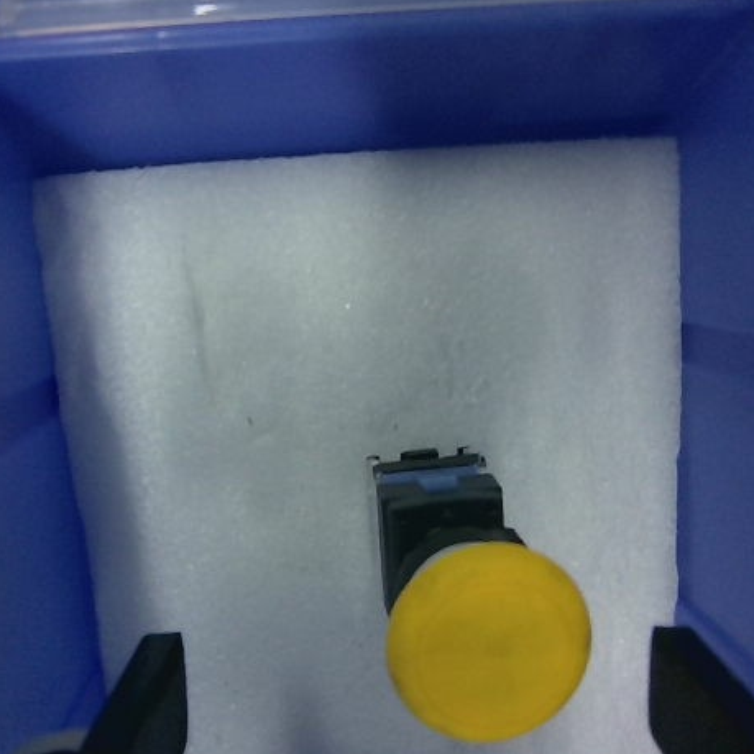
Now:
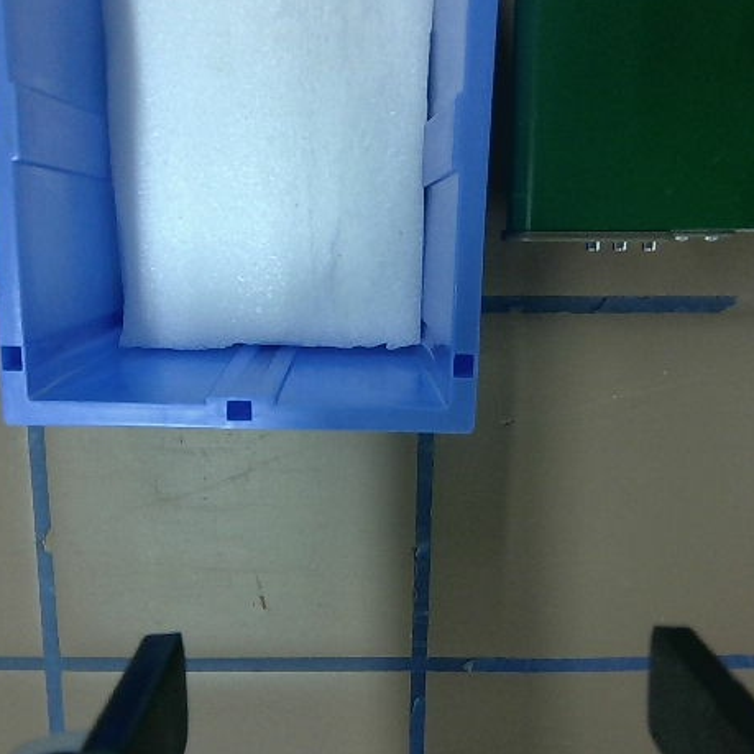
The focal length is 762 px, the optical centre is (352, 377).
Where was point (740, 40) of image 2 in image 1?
out of view
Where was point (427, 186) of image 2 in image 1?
hidden
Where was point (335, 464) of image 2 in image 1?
out of view
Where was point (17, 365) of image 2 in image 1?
out of view
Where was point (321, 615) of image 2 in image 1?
out of view
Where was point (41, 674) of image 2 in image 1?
out of view
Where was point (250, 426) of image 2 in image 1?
out of view
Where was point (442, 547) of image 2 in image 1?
out of view
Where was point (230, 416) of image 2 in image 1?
out of view
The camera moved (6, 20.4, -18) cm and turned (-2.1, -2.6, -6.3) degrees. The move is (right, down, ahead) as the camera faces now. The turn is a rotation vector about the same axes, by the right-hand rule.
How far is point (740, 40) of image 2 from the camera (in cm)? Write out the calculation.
In image 1: out of view, so can't triangulate
Depth ≈ 36.0 cm
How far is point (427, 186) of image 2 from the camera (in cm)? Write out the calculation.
In image 1: hidden, so can't triangulate
Depth ≈ 40.6 cm
